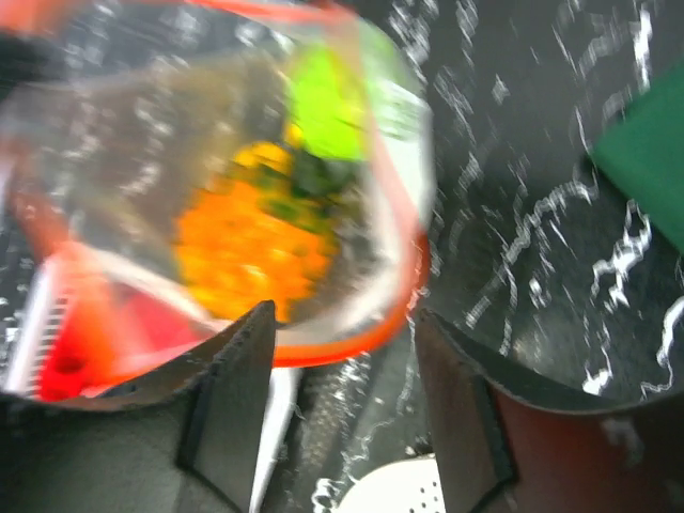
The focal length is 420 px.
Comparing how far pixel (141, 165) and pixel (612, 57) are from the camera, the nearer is pixel (612, 57).
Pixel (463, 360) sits 93 mm from the camera.
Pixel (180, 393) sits 72 mm from the camera.
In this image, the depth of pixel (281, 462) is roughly 397 mm.
